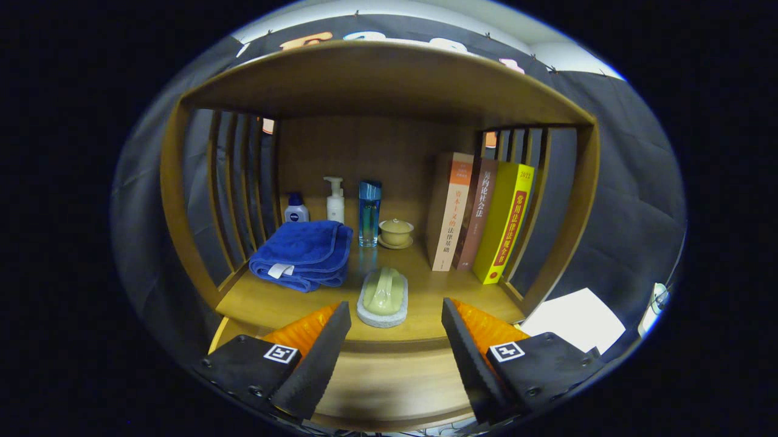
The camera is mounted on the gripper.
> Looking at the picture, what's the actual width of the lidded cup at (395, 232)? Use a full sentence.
The estimated width of the lidded cup at (395, 232) is 78 millimeters.
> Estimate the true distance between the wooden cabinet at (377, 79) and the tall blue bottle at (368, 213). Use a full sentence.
The distance of the wooden cabinet at (377, 79) from the tall blue bottle at (368, 213) is about 339 millimeters.
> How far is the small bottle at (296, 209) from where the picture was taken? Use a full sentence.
The depth of the small bottle at (296, 209) is 464 millimeters.
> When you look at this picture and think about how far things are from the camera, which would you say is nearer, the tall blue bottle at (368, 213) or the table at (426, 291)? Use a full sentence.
Measured from the camera, the closer of the tall blue bottle at (368, 213) and the table at (426, 291) is the table.
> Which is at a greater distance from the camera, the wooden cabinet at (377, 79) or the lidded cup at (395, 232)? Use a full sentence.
For the wooden cabinet at (377, 79) versus the lidded cup at (395, 232), the deeper object is the lidded cup.
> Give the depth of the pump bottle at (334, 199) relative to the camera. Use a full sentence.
Measured from the camera, the pump bottle at (334, 199) is 471 millimeters away.
